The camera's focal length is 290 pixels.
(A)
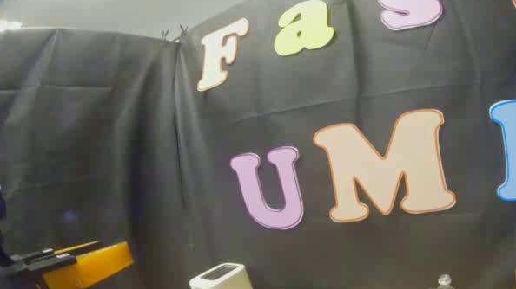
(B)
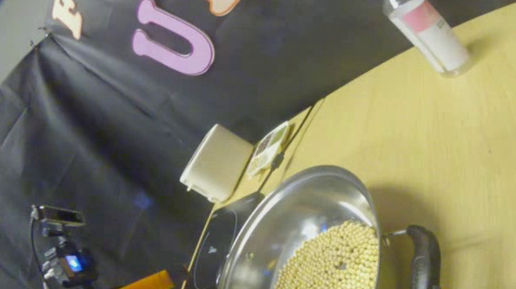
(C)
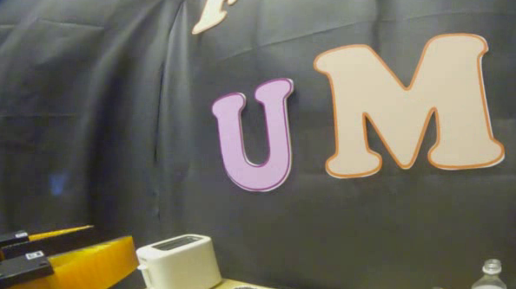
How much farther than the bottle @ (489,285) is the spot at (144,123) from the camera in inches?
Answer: The spot at (144,123) is 30.5 inches farther back.
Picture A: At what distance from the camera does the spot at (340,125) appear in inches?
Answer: 32.0 inches from the camera.
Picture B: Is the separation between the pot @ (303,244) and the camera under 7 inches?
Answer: no
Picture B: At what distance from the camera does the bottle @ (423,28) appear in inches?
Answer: 10.9 inches from the camera.
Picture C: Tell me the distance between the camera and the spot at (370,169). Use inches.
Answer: It's about 20.7 inches away.
